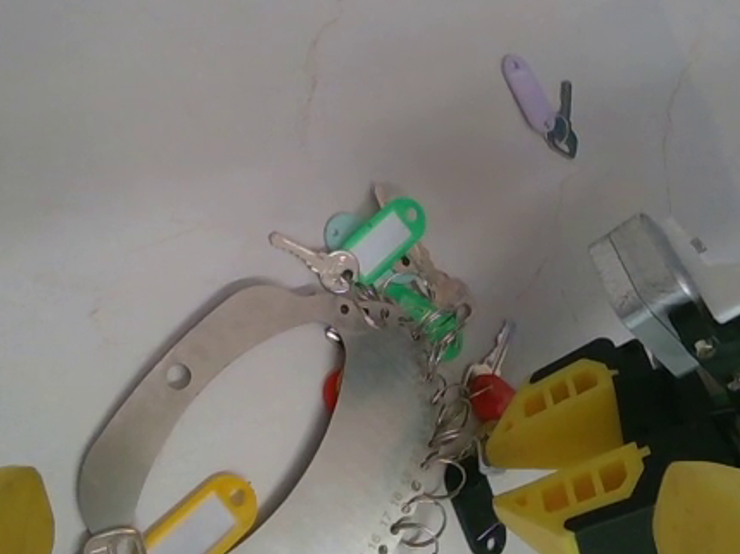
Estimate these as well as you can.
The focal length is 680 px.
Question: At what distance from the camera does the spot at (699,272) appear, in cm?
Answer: Around 21.0 centimeters.

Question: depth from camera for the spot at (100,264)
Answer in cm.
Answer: I'd say 23.7 centimeters.

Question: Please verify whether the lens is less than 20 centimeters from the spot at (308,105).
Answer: No.

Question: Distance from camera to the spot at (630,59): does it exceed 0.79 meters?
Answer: No.

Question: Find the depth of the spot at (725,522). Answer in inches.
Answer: I'd estimate 3.2 inches.

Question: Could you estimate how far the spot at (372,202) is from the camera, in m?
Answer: The depth is 0.311 meters.

